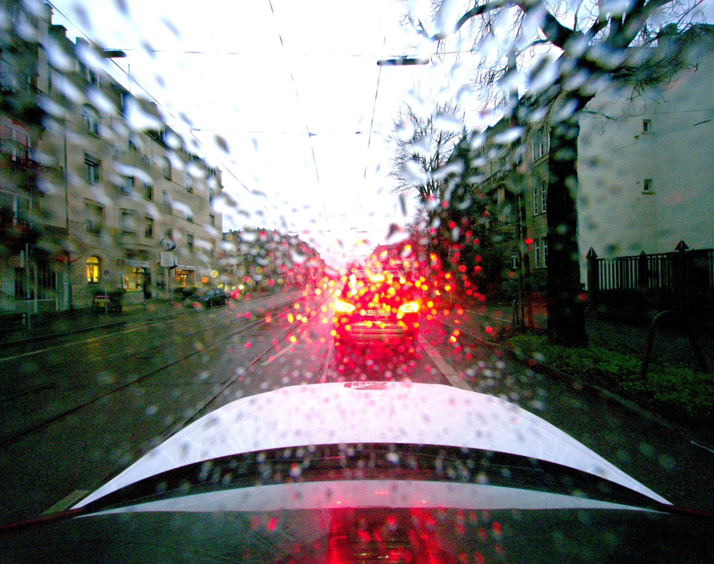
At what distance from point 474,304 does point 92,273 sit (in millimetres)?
25671

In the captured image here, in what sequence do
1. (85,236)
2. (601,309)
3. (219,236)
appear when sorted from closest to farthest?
(601,309), (85,236), (219,236)

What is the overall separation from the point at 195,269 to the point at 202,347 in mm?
29042

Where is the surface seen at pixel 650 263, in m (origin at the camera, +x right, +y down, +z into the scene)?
(8.20, -0.47, 7.59)

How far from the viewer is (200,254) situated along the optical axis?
1272 inches

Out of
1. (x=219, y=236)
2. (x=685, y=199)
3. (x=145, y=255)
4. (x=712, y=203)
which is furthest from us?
(x=219, y=236)

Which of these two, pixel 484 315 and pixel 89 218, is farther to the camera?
pixel 89 218

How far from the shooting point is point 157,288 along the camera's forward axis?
2517 centimetres

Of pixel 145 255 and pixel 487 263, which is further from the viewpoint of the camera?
pixel 145 255

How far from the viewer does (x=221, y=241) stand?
124 ft

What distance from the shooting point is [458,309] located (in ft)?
43.9

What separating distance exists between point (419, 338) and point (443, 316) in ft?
23.7

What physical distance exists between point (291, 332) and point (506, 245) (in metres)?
19.6

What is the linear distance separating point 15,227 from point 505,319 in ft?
76.8

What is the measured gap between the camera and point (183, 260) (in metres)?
28.9

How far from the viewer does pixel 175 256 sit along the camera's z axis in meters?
20.1

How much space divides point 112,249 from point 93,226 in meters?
1.88

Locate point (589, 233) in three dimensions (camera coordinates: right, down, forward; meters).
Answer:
(14.58, -2.99, 17.13)

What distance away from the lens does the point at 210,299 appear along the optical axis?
21.1m

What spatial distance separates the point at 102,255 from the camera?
63.1 ft

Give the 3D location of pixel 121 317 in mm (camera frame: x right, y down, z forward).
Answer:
(-12709, 1953, 14086)

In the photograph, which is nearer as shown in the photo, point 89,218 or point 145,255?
point 89,218

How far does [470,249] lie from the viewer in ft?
65.9
